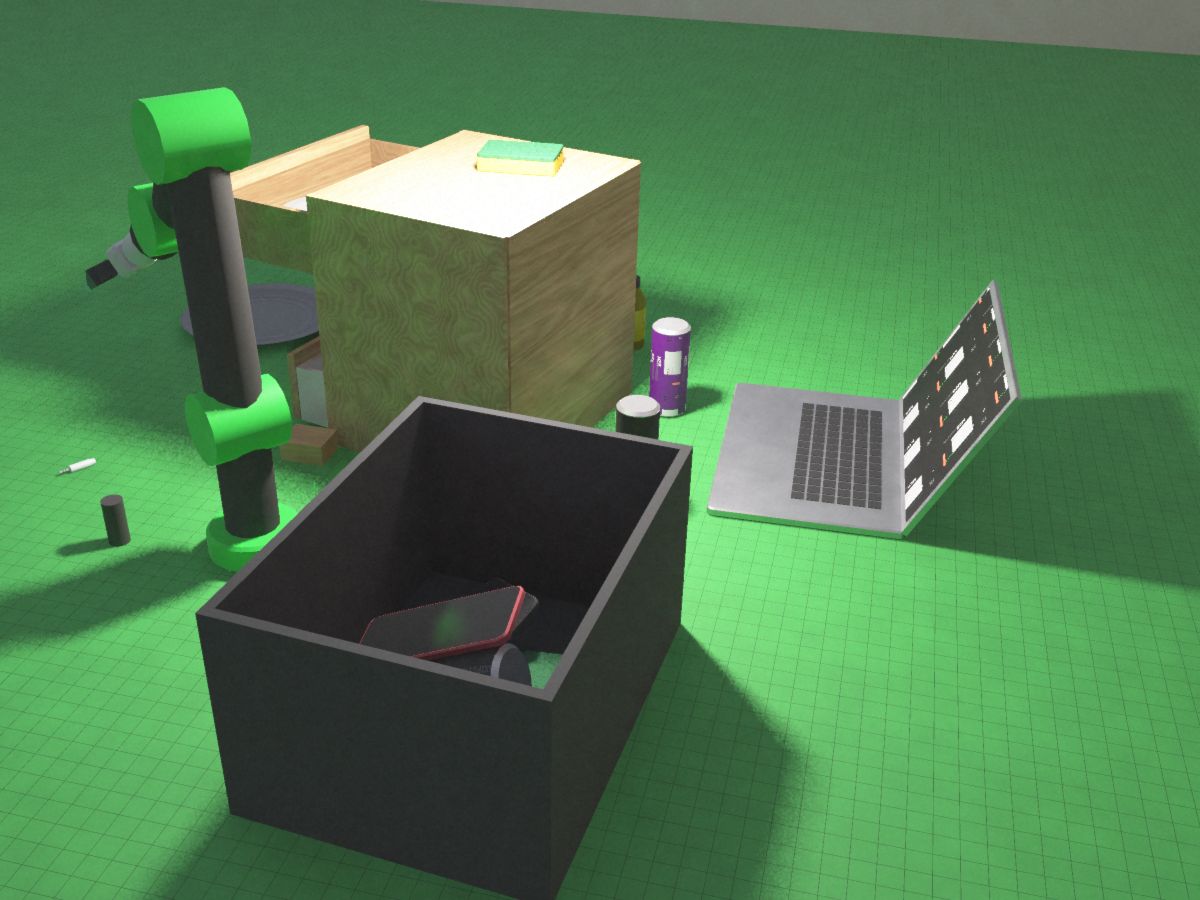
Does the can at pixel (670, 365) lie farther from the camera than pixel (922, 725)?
Yes
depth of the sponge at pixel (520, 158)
1.56 metres
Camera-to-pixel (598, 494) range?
1.27 metres
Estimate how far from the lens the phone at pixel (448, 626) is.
1.05 metres
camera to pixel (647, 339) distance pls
1.96 metres
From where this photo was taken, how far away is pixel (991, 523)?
1.52 metres
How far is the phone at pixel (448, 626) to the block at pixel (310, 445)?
0.61 metres
